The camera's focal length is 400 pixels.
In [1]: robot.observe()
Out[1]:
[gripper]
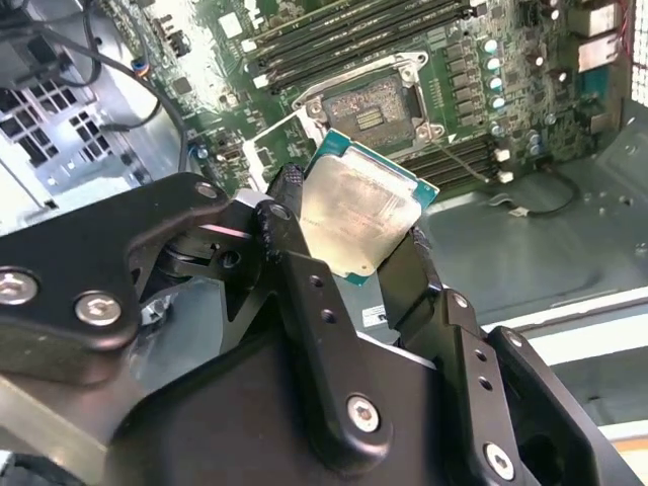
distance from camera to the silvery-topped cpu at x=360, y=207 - 13.9 cm
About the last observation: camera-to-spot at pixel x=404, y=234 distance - 14.4 cm
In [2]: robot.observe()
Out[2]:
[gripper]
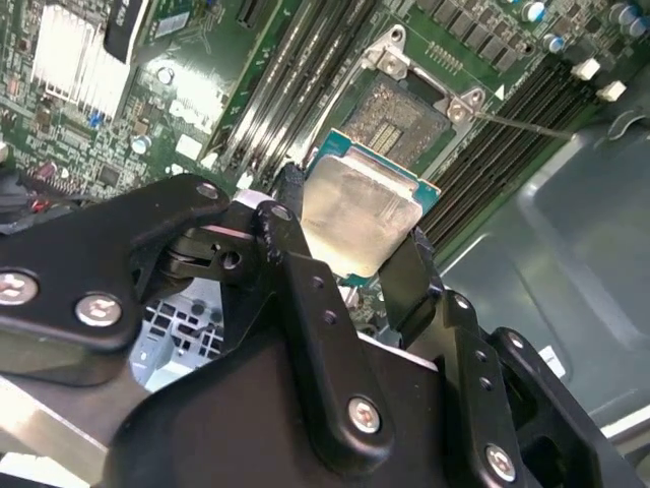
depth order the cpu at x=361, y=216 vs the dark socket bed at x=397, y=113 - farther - the dark socket bed
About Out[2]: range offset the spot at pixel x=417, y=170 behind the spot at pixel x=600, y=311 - 7.0 cm
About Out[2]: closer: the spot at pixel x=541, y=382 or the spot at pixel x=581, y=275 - the spot at pixel x=541, y=382
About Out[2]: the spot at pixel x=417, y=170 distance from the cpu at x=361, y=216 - 11.6 cm
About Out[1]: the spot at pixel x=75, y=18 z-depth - 26.7 cm
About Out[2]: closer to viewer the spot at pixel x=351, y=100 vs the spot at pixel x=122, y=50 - the spot at pixel x=122, y=50
